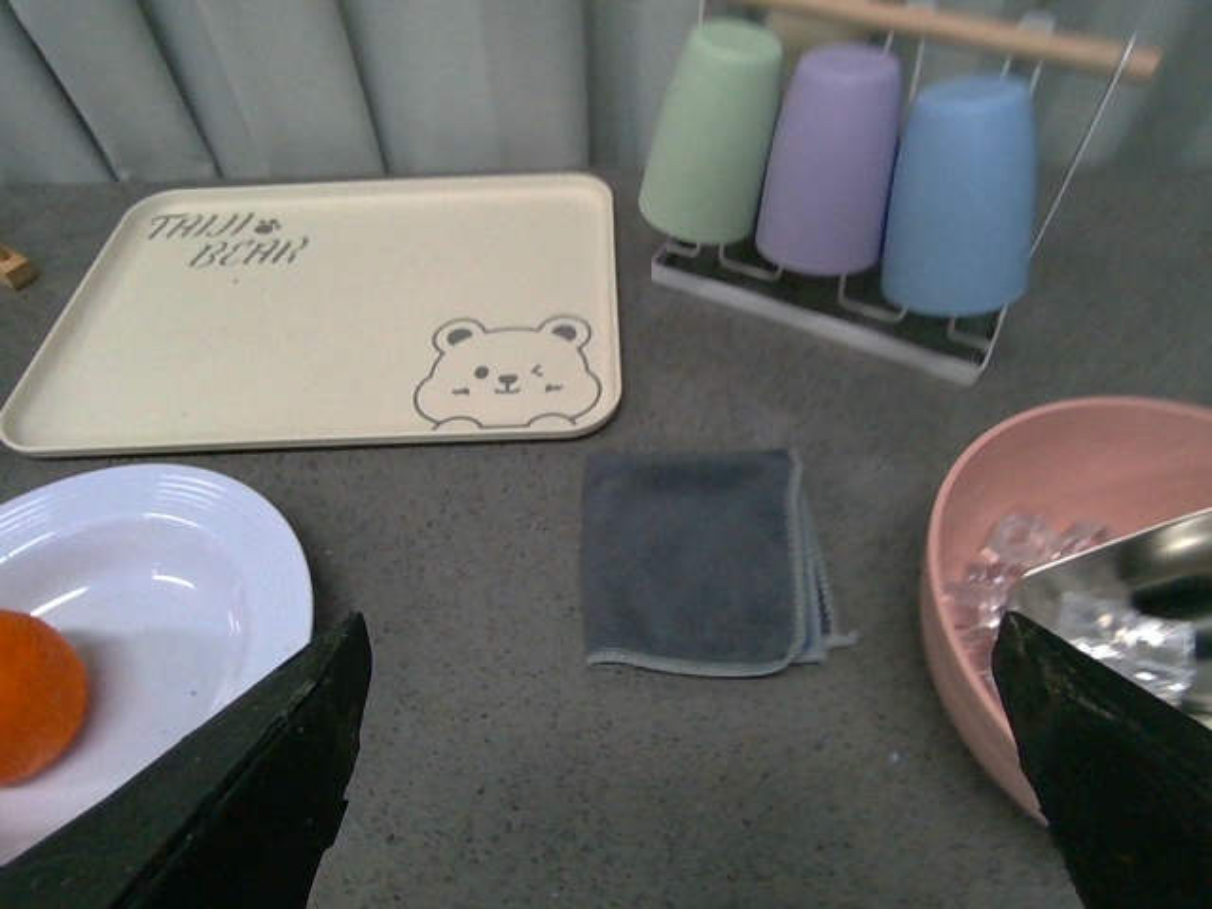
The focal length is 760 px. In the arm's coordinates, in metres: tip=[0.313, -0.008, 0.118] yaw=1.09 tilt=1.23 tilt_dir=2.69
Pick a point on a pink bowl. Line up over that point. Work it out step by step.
Pink bowl: pixel (1122, 463)
Going straight down, the gripper lands: below the picture
Error right in the picture ≈ 0.213 m
Error up in the picture ≈ 0.175 m
Picture right, in the arm's axes = (cos(yaw), sin(yaw)) = (cos(1.09), sin(1.09)) = (0.462, 0.887)
Picture up, in the arm's axes = (-sin(yaw), cos(yaw)) = (-0.887, 0.462)
Move = error right · picture right + error up · picture up = 0.213 · (0.462, 0.887) + 0.175 · (-0.887, 0.462) = (-0.057, 0.270) m
Target = tip + move = (0.313, -0.008) + (-0.057, 0.270) = (0.256, 0.262) m
Distance to move = √((-0.057)² + 0.270²) = 0.276 m
Lined up to begin with (within 0.02 m)? 0.276 ≥ 0.02, so no
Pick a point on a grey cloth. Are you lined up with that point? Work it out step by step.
Grey cloth: pixel (705, 582)
Going straight down, the gripper lands: below the picture
Error right in the picture ≈ 0.024 m
Error up in the picture ≈ 0.151 m
Picture right, in the arm's axes = (cos(yaw), sin(yaw)) = (cos(1.09), sin(1.09)) = (0.462, 0.887)
Picture up, in the arm's axes = (-sin(yaw), cos(yaw)) = (-0.887, 0.462)
Move = error right · picture right + error up · picture up = 0.024 · (0.462, 0.887) + 0.151 · (-0.887, 0.462) = (-0.123, 0.091) m
Target = tip + move = (0.313, -0.008) + (-0.123, 0.091) = (0.190, 0.083) m
Distance to move = √((-0.123)² + 0.091²) = 0.153 m
Lined up (within 0.02 m)? 0.153 ≥ 0.02, so no
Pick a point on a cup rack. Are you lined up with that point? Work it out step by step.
Cup rack: pixel (843, 311)
Going straight down, the gripper lands: below the picture
Error right in the picture ≈ 0.129 m
Error up in the picture ≈ 0.353 m
Picture right, in the arm's axes = (cos(yaw), sin(yaw)) = (cos(1.09), sin(1.09)) = (0.462, 0.887)
Picture up, in the arm's axes = (-sin(yaw), cos(yaw)) = (-0.887, 0.462)
Move = error right · picture right + error up · picture up = 0.129 · (0.462, 0.887) + 0.353 · (-0.887, 0.462) = (-0.254, 0.278) m
Target = tip + move = (0.313, -0.008) + (-0.254, 0.278) = (0.059, 0.270) m
Distance to move = √((-0.254)² + 0.278²) = 0.377 m
Lined up (within 0.02 m)? 0.377 ≥ 0.02, so no
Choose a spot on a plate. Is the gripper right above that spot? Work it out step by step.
Plate: pixel (165, 569)
Going straight down, the gripper lands: below the picture
Error right in the picture ≈ -0.256 m
Error up in the picture ≈ 0.162 m
Picture right, in the arm's axes = (cos(yaw), sin(yaw)) = (cos(1.09), sin(1.09)) = (0.462, 0.887)
Picture up, in the arm's axes = (-sin(yaw), cos(yaw)) = (-0.887, 0.462)
Move = error right · picture right + error up · picture up = -0.256 · (0.462, 0.887) + 0.162 · (-0.887, 0.462) = (-0.262, -0.152) m
Target = tip + move = (0.313, -0.008) + (-0.262, -0.152) = (0.051, -0.160) m
Distance to move = √((-0.262)² + (-0.152)²) = 0.303 m
Lined up (within 0.02 m)? 0.303 ≥ 0.02, so no
